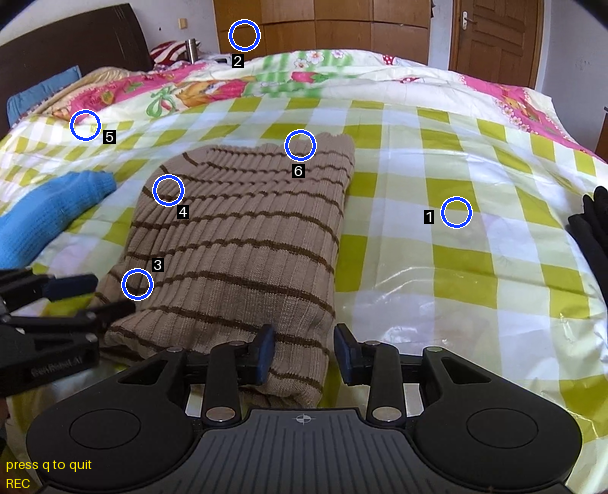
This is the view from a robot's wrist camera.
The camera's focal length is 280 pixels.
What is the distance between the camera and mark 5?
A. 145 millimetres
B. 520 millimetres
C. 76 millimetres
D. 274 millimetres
B.

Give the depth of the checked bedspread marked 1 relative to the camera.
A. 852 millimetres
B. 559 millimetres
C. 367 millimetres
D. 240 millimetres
D.

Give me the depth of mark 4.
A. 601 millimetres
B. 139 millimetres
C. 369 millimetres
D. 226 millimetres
D.

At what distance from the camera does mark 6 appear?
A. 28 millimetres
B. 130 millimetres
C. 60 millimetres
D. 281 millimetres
D.

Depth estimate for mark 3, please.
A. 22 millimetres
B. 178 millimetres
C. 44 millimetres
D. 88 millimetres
B.

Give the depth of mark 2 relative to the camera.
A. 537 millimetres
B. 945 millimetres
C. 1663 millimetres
C.

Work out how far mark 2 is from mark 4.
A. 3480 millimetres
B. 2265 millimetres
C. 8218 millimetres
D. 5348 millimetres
B.

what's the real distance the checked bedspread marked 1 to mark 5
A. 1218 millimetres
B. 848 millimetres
B.

